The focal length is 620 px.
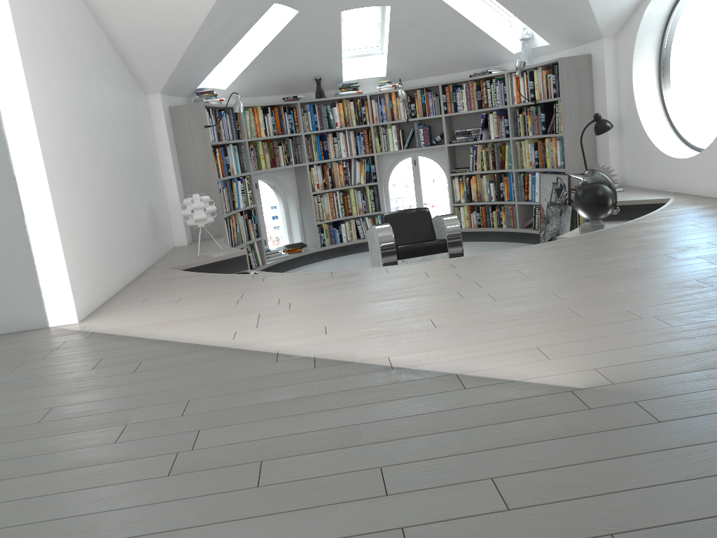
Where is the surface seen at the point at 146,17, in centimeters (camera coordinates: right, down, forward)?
(-162, -179, 476)

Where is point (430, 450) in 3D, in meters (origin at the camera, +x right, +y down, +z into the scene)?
(0.19, 0.54, 1.66)

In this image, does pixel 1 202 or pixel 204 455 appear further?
pixel 1 202

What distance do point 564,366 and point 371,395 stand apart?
657 mm

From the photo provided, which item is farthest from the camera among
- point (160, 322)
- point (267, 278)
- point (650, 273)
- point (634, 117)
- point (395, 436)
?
point (634, 117)

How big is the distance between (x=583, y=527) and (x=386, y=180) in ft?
24.9

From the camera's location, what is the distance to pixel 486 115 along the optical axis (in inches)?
301

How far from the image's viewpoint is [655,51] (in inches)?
231

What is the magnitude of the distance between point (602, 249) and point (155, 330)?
2572 mm

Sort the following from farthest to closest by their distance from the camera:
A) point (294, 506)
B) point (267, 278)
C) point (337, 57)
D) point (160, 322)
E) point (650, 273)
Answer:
point (337, 57)
point (267, 278)
point (160, 322)
point (650, 273)
point (294, 506)

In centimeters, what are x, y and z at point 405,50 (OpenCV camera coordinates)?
(59, -248, 772)

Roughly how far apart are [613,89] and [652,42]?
556mm

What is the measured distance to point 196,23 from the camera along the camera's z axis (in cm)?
492

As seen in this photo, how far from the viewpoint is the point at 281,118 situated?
763 cm

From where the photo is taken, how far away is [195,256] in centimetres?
537

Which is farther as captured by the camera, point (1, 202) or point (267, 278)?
point (267, 278)

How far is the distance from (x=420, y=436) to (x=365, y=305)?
1443mm

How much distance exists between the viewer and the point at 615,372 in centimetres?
199

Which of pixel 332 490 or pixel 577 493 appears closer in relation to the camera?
pixel 577 493

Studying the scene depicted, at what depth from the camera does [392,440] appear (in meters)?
1.74

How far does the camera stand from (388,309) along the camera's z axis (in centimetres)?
303

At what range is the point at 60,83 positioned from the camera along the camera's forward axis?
379 centimetres

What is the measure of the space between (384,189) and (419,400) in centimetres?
688
